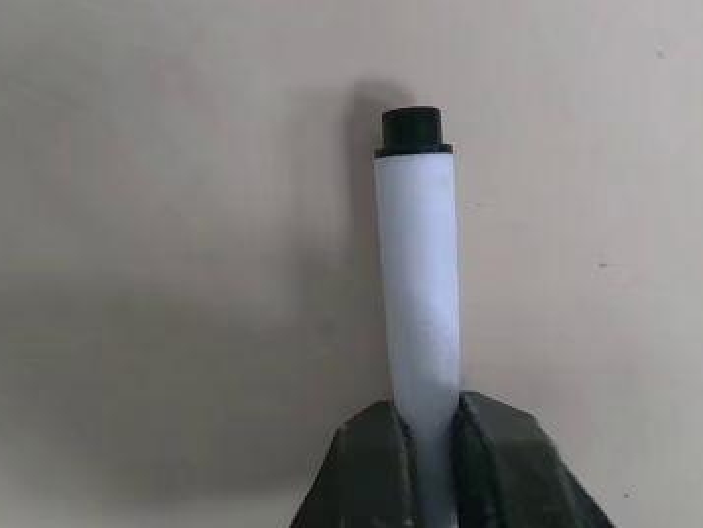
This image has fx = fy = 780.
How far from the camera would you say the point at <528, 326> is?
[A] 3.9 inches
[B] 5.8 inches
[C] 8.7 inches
[A]
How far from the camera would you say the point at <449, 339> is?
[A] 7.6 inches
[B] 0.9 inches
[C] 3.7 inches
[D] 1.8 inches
[C]
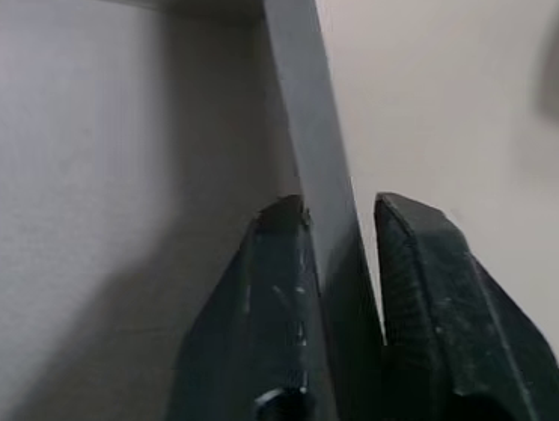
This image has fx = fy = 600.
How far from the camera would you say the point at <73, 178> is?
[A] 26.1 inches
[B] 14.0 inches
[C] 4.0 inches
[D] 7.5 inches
[C]
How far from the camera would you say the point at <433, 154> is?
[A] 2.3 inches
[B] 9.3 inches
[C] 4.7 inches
[C]
